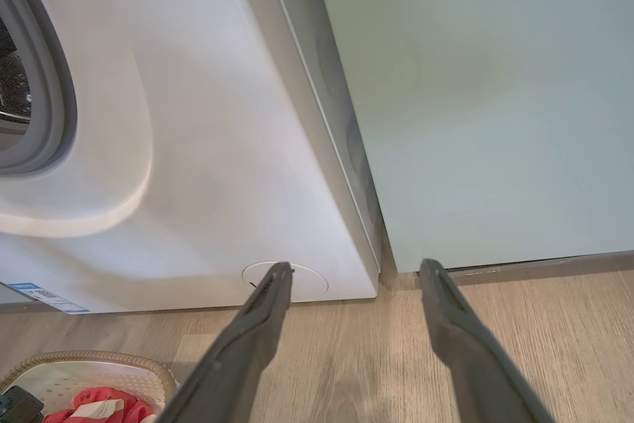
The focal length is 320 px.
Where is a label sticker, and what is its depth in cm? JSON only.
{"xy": [28, 288], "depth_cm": 49.3}
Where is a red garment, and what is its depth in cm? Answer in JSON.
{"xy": [108, 416], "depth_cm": 37.2}
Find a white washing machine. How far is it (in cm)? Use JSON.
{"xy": [157, 169], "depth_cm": 25.8}
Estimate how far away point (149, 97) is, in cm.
20.6
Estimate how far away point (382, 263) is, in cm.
46.9
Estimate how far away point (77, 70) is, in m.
0.212
